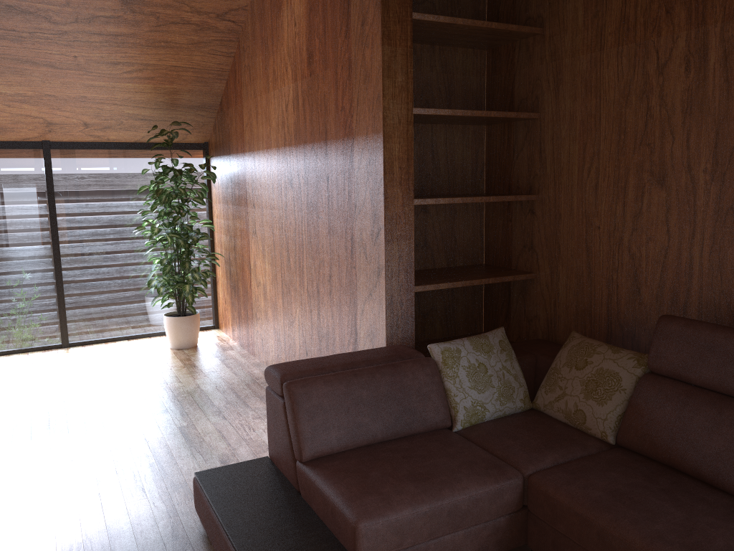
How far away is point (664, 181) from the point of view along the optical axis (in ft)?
7.93

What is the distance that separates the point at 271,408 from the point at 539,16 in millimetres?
2115

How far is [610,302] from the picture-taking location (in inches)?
107

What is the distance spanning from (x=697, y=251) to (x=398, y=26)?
1.45m

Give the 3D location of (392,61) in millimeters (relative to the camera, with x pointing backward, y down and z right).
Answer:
(-2577, -883, 61)

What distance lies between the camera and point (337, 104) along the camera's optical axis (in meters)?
2.96

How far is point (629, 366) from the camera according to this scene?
230 centimetres

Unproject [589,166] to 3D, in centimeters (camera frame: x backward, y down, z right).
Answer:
(-274, -48, 91)

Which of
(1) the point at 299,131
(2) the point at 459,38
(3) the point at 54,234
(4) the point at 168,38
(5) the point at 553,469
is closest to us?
(5) the point at 553,469

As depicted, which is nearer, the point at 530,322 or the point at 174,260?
the point at 530,322

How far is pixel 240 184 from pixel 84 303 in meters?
1.63

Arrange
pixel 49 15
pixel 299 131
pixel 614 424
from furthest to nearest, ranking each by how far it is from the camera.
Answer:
pixel 49 15 > pixel 299 131 > pixel 614 424

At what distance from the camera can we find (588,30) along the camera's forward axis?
2682mm

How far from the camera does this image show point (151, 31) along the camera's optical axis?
395 centimetres

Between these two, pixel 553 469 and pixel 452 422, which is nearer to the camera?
pixel 553 469

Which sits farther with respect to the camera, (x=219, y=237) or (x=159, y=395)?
(x=219, y=237)

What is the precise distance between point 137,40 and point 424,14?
87.5 inches

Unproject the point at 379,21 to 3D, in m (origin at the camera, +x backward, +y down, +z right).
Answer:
(-2.55, -1.03, 0.01)

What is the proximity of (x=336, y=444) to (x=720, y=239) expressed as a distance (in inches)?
60.1

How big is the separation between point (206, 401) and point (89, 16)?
2.35 meters

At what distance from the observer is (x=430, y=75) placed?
3.15 meters

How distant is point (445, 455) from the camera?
2165 millimetres

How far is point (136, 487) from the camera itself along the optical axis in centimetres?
264
